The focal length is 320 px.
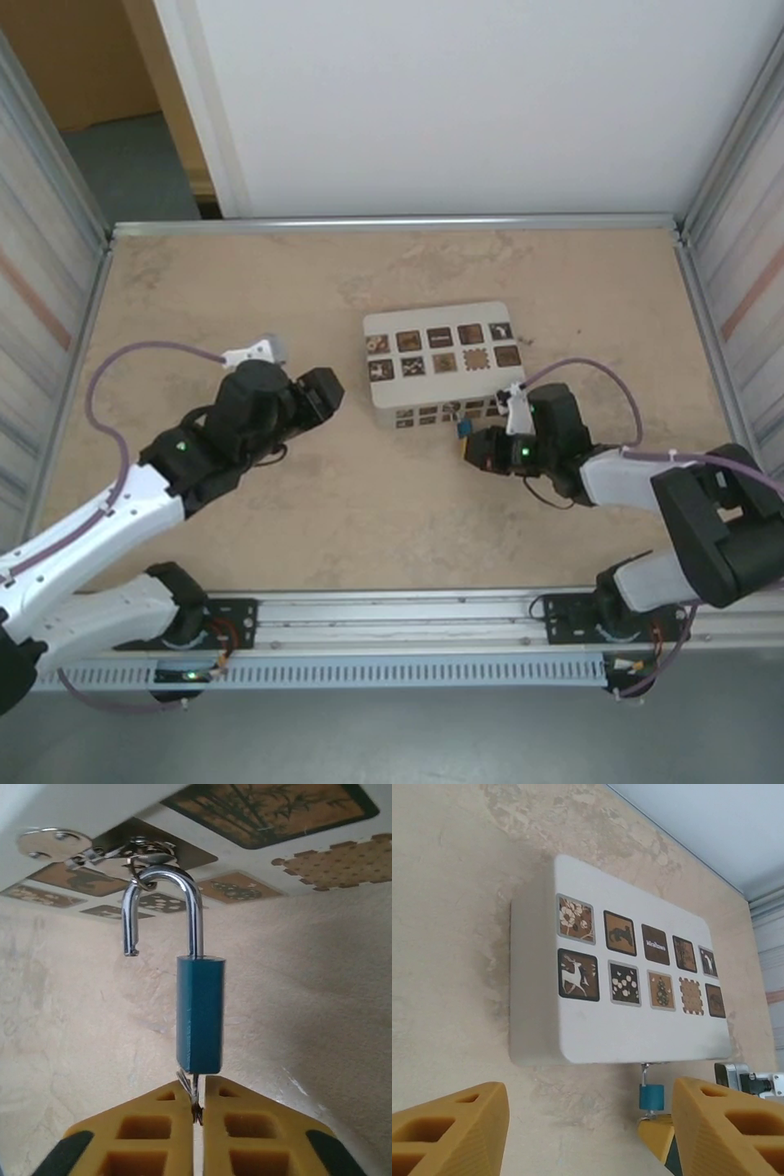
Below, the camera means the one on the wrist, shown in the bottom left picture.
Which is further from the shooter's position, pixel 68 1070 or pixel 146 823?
pixel 68 1070

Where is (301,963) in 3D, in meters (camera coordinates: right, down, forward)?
(0.034, -0.005, 0.104)

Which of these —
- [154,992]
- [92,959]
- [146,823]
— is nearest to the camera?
[146,823]

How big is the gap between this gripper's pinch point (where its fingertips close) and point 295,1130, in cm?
3.5

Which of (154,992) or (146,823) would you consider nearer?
(146,823)

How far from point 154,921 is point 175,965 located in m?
0.030

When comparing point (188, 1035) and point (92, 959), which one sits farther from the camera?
point (92, 959)

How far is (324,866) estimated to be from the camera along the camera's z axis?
3.23 inches

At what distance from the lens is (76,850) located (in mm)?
74

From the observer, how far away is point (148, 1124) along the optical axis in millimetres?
74

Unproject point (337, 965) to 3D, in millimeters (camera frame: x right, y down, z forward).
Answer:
(42, -4, 96)

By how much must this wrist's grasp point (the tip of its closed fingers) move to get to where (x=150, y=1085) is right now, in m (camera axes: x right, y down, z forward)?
(-0.024, 0.018, 0.064)

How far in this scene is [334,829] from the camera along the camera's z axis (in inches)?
2.48

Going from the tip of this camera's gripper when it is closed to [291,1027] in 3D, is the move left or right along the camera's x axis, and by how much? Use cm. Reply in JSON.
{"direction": "right", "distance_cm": 3.0}

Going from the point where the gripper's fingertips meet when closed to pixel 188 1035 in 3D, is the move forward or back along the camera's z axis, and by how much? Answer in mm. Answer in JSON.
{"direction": "back", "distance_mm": 23}

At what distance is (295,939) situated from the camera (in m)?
0.106

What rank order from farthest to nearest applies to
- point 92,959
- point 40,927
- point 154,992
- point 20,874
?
point 40,927 > point 92,959 > point 154,992 > point 20,874

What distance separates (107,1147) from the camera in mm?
60

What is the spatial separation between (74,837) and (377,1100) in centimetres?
9.8

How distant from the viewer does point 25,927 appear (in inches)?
12.92

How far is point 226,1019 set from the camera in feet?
0.413

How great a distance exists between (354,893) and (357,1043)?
4.4cm

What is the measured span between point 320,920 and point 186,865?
0.046 metres

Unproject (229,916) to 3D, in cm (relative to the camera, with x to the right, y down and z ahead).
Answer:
(1.3, -2.5, 12.8)

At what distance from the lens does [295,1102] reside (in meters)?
0.102

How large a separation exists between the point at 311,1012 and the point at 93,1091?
15.2cm

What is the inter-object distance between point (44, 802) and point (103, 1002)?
155mm
